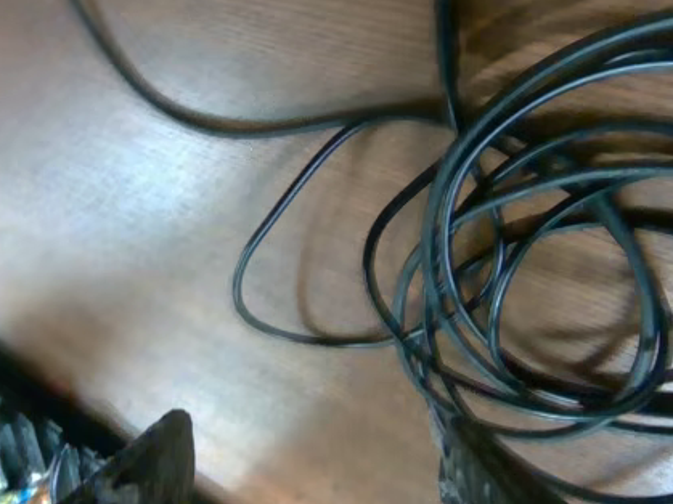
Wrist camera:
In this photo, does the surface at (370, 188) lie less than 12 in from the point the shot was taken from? yes
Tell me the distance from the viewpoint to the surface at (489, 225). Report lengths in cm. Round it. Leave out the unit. 16
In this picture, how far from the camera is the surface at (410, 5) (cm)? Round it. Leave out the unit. 15
